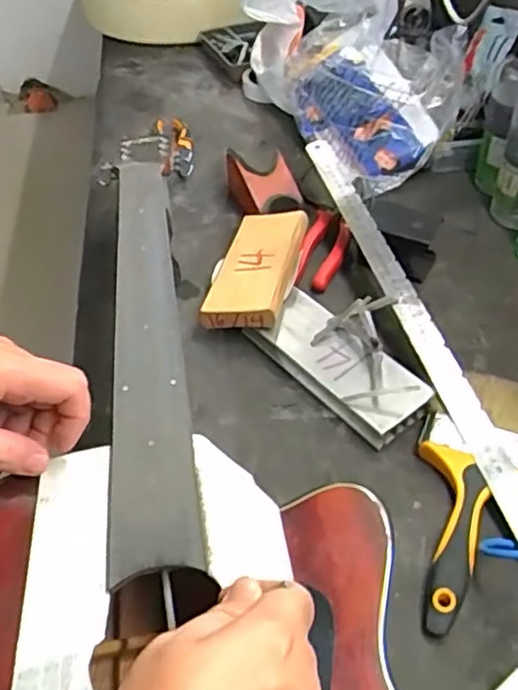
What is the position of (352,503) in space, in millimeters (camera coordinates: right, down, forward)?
(60, 102, 408)

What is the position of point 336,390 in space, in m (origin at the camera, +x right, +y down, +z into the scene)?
(0.071, 0.041, 0.584)

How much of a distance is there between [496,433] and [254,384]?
0.225 metres

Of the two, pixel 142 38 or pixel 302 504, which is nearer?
pixel 302 504

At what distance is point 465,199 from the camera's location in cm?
82.4

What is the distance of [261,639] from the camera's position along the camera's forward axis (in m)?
0.267

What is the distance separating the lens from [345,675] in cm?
34.1

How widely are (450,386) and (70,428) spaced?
0.336 m

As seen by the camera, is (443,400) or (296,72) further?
(296,72)

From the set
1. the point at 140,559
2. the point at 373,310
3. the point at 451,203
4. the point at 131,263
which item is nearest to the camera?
the point at 140,559

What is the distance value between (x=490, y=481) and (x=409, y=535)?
80mm

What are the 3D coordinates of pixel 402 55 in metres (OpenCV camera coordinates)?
(0.198, -0.400, 0.881)

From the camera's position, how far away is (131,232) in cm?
59.5

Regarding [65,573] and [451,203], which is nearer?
[65,573]

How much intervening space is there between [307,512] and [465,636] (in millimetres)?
160

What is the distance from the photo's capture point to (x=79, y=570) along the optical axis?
1.260ft

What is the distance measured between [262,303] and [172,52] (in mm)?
766

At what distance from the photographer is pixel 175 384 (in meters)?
0.479

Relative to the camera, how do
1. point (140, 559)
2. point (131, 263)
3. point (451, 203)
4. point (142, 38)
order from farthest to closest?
1. point (142, 38)
2. point (451, 203)
3. point (131, 263)
4. point (140, 559)

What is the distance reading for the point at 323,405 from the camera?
60.1 centimetres

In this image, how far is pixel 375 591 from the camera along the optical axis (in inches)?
14.52

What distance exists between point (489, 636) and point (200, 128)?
814mm

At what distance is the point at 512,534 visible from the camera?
49.7 centimetres
